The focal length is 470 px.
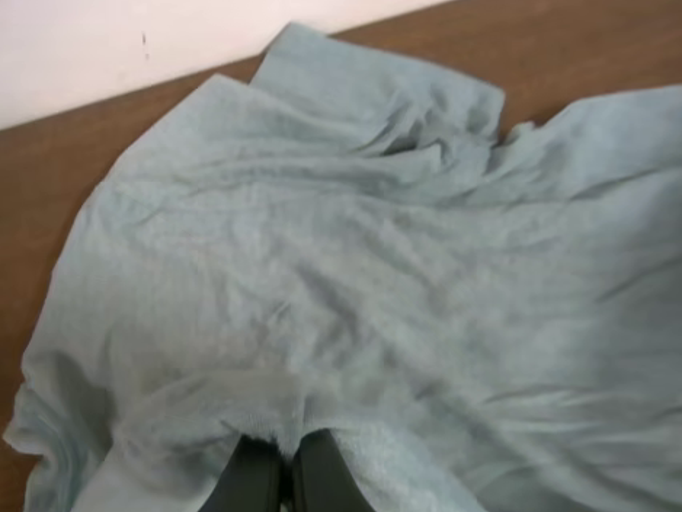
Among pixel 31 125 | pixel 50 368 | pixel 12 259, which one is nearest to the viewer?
pixel 50 368

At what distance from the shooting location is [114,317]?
239 mm

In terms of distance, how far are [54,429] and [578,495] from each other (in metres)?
0.24

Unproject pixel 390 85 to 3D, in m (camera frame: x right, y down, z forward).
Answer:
(0.031, -0.110, 0.309)

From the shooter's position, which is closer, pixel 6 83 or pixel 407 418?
pixel 407 418

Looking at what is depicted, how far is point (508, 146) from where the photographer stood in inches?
11.28

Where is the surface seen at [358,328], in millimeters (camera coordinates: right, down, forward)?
(8, 37, 245)

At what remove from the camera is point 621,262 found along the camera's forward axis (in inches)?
10.42

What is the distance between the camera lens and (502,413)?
230mm

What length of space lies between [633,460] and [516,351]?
2.57 inches

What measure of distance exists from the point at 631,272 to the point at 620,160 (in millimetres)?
71

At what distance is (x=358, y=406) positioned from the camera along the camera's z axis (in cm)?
22.7

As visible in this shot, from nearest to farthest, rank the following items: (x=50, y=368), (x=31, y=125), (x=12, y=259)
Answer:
(x=50, y=368) < (x=12, y=259) < (x=31, y=125)

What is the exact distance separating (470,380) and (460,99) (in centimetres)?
17.3

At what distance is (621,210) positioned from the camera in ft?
0.91

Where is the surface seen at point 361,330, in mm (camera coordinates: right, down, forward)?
(10, 38, 244)

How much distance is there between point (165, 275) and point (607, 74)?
0.30 m

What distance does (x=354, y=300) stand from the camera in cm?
25.1

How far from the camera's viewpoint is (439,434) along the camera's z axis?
0.737ft

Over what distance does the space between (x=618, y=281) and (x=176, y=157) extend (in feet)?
0.84

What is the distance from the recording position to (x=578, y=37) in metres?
0.34

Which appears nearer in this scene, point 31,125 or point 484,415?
point 484,415
